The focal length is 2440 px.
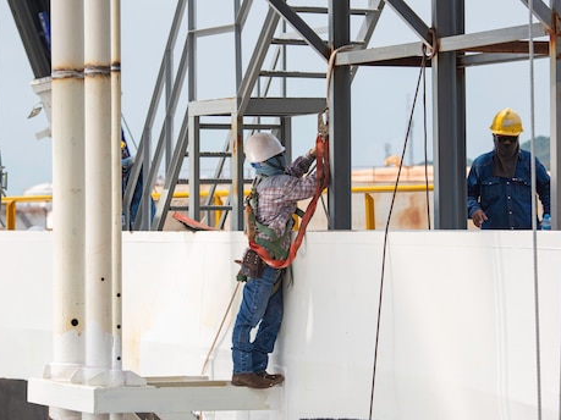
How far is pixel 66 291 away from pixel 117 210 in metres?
0.69

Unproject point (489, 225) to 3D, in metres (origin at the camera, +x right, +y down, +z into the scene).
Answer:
(1.75, 0.13, 20.46)

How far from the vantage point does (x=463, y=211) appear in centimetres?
1857

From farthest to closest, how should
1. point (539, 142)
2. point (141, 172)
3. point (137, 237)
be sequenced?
point (539, 142) → point (141, 172) → point (137, 237)

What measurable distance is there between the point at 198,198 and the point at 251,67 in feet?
7.70

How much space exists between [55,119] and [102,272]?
1.25 m

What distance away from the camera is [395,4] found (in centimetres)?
1746

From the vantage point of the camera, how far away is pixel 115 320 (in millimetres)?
16577

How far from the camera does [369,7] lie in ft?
74.7

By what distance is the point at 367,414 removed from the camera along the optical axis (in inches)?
669

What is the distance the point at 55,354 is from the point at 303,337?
2.26m

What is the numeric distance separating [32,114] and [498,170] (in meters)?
12.3

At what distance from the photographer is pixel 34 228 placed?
85.8 ft

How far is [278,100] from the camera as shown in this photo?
938 inches

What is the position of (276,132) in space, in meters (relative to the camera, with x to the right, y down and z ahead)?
(-0.04, -0.81, 25.53)

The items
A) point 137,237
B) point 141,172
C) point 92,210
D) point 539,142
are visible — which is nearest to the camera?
point 92,210

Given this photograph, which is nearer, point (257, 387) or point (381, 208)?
point (257, 387)

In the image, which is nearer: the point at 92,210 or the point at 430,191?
the point at 92,210

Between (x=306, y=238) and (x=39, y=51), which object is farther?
(x=39, y=51)

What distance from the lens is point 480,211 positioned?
63.6 ft

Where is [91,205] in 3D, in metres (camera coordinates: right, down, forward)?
(-1.27, -0.03, 16.41)

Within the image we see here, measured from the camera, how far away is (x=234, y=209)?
75.4 feet

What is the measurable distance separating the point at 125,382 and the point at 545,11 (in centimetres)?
432
